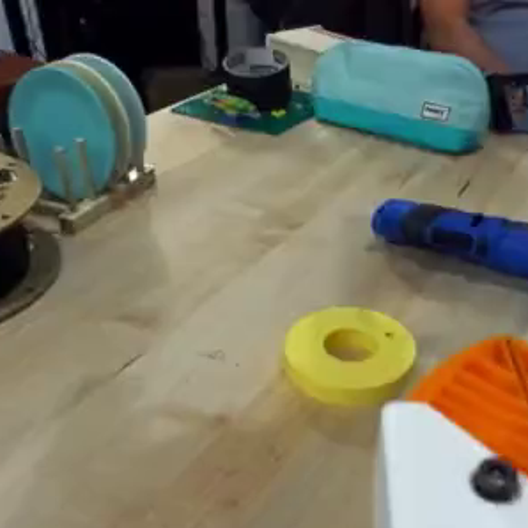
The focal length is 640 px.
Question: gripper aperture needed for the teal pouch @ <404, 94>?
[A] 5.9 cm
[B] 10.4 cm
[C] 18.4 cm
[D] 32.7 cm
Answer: [B]

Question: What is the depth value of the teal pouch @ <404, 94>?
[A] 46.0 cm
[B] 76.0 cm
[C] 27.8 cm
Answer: [B]

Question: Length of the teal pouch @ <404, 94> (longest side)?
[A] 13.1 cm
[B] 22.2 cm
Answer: [B]

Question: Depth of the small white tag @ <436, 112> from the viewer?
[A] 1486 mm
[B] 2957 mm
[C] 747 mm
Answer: [C]

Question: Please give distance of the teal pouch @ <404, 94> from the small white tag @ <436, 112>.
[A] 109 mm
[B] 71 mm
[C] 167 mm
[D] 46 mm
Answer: [D]

